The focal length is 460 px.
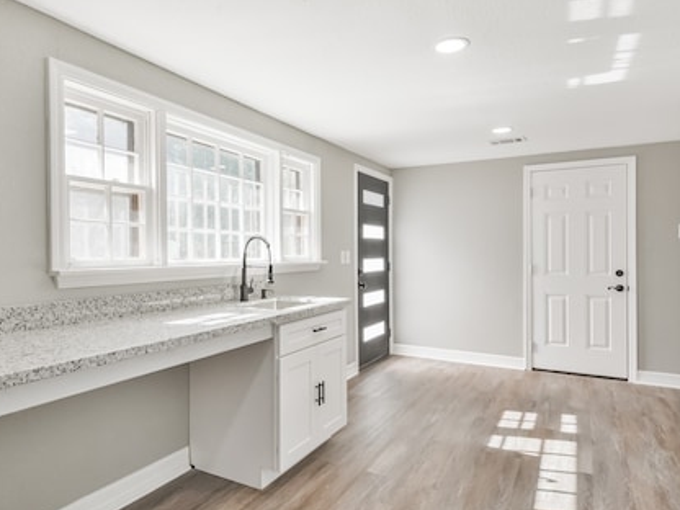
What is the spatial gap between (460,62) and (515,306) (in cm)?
312

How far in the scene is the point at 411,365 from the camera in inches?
197

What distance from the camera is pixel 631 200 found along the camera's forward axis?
445 centimetres

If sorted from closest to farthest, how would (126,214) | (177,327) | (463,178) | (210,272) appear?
(177,327) < (126,214) < (210,272) < (463,178)

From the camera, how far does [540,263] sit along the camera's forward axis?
15.8ft

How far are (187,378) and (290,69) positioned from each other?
185 cm

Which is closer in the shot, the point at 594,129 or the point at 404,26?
the point at 404,26

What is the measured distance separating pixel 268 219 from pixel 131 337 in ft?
6.01

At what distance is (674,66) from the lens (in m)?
2.64

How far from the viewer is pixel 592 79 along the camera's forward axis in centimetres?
280

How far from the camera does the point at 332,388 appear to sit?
2898mm

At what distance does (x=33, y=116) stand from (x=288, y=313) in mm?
1482

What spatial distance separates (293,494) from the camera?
92.3 inches

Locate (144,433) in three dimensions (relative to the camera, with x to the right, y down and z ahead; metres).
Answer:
(-1.02, 0.93, 2.33)

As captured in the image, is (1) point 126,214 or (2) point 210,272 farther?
(2) point 210,272

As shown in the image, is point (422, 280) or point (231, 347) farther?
point (422, 280)

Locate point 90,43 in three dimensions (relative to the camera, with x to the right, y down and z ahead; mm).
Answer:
(-1182, -1002, 2083)

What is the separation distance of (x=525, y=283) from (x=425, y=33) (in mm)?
3362

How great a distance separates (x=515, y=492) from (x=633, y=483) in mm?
665

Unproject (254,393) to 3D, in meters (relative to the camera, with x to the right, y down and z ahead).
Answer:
(-0.46, 0.73, 2.40)

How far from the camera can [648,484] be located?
251cm

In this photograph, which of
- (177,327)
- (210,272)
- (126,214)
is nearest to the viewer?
(177,327)

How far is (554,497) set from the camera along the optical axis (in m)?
2.37
